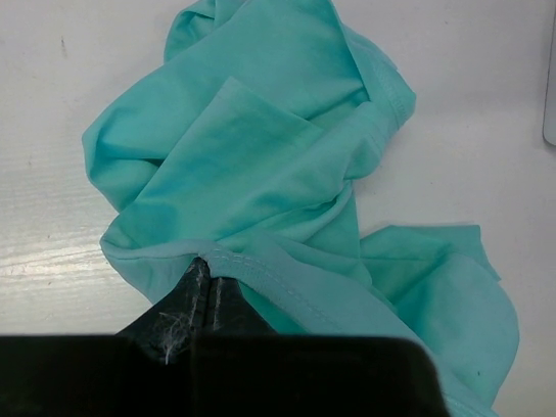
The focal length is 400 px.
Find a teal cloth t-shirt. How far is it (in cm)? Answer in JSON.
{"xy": [227, 158], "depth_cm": 25.4}
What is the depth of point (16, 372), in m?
0.032
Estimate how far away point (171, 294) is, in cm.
10.8
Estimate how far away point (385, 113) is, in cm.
25.0
